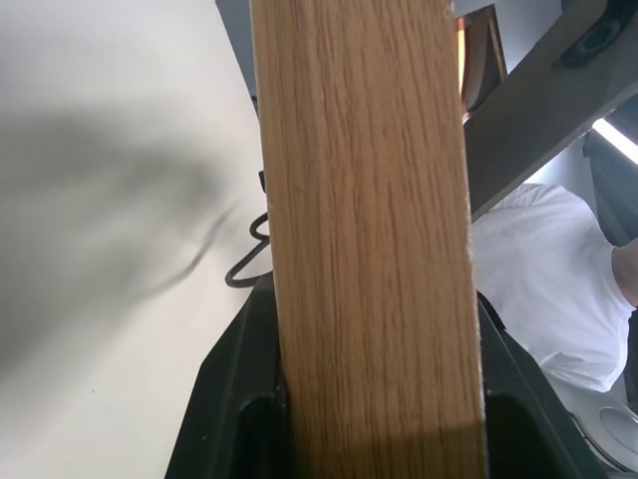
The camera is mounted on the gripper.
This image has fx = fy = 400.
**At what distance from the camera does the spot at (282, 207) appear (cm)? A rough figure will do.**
6cm or so.

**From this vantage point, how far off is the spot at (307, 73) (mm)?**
The depth is 61mm.

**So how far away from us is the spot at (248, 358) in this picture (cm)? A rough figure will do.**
It's about 7cm away.

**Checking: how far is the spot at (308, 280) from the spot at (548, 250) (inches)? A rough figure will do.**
About 39in.

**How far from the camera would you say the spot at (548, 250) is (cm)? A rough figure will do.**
It's 90cm away.

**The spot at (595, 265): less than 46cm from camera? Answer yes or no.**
no

